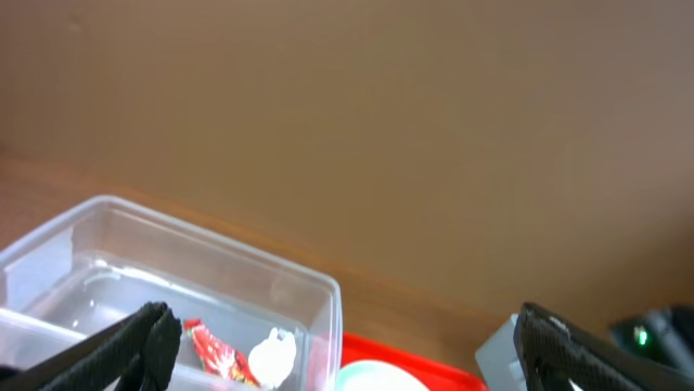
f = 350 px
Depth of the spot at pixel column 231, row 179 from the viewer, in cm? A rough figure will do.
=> 62
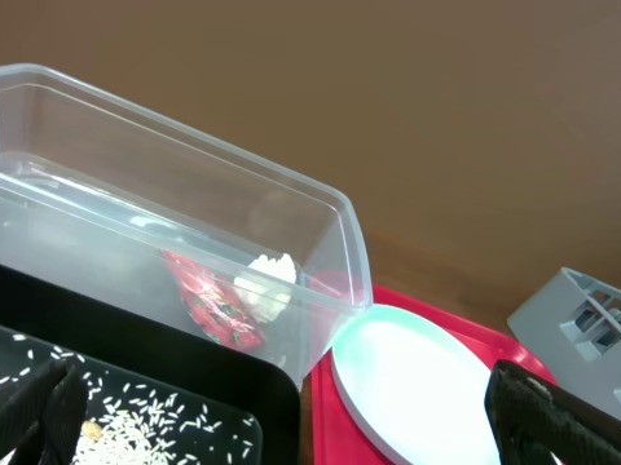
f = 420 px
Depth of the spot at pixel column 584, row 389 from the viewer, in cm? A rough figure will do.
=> 46
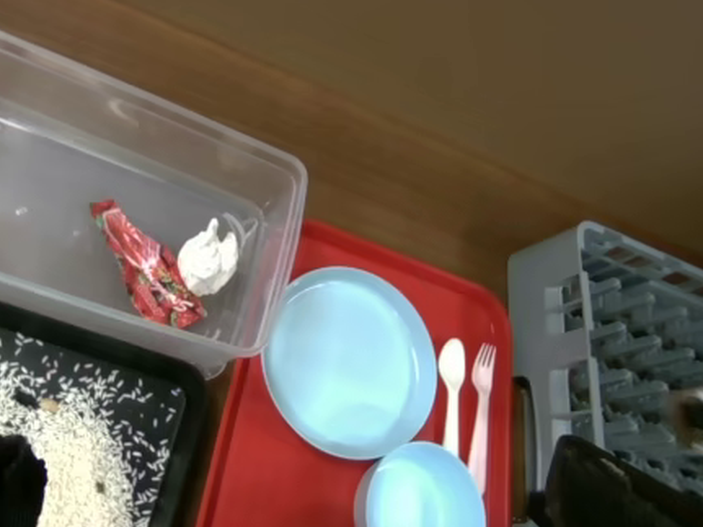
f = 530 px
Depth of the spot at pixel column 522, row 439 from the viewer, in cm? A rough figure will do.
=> 58
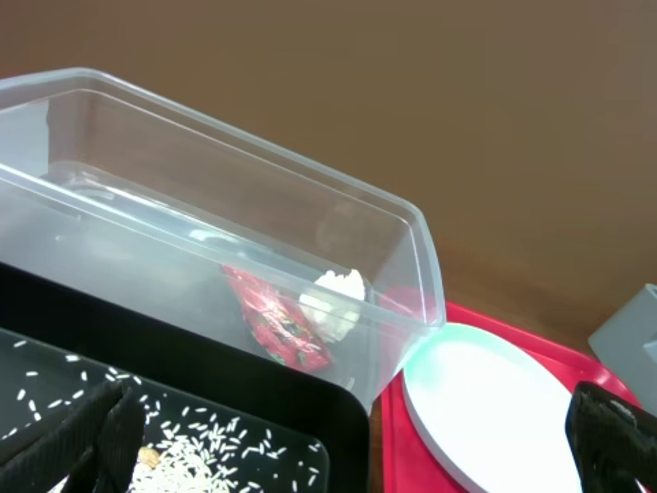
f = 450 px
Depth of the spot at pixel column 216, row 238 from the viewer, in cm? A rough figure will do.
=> 42
